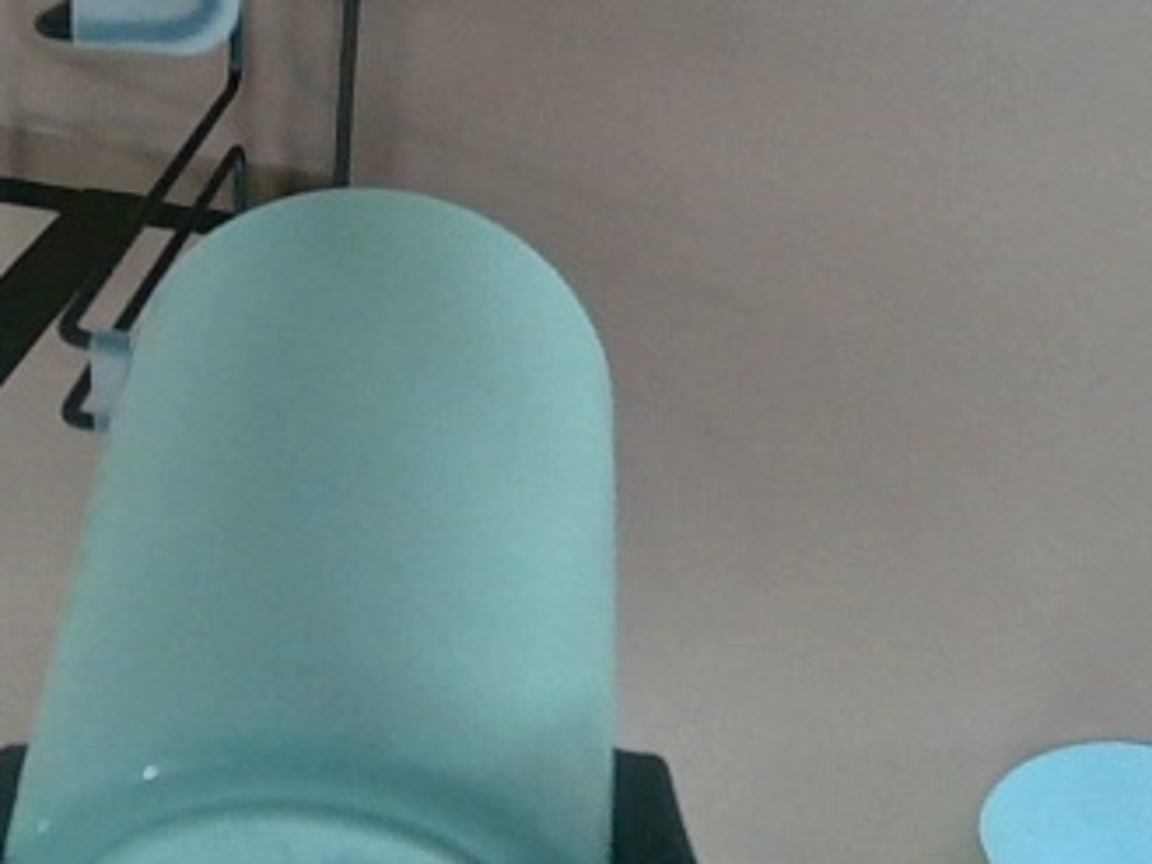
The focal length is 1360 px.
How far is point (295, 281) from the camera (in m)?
0.16
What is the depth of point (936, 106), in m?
0.34
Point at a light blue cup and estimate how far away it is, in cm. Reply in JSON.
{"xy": [306, 841], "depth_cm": 11.2}
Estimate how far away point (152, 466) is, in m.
0.14
